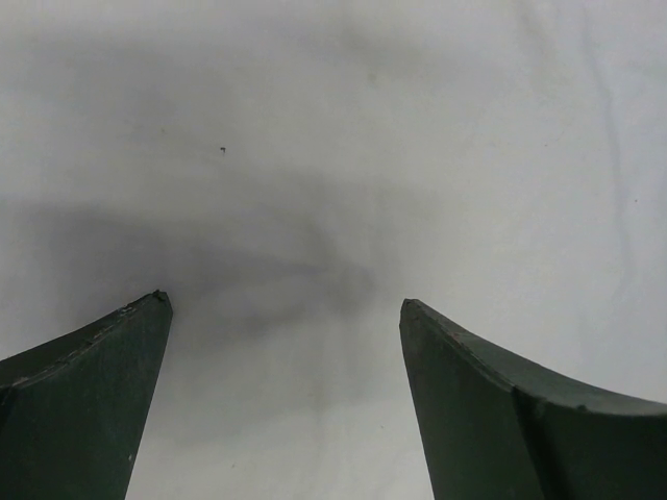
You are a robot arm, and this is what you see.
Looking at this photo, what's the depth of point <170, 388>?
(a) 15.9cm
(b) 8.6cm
a
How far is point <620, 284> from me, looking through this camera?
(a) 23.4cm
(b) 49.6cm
a
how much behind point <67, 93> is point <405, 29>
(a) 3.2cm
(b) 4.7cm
a
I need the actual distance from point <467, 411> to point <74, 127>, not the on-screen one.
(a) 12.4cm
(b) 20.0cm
a
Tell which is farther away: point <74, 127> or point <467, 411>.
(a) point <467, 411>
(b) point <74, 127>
b
